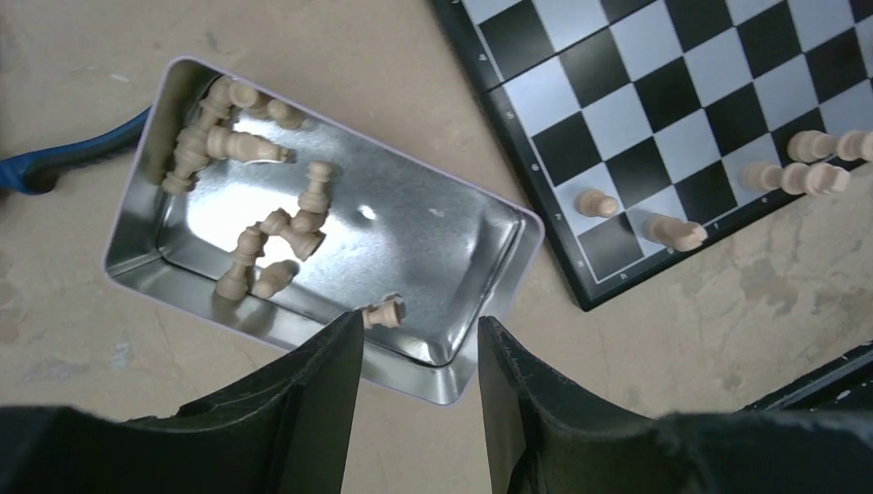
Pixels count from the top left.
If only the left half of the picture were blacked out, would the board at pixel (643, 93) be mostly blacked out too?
no
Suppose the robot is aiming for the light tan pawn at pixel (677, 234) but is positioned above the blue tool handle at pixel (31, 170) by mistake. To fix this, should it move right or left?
right
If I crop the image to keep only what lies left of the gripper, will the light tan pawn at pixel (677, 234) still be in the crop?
no
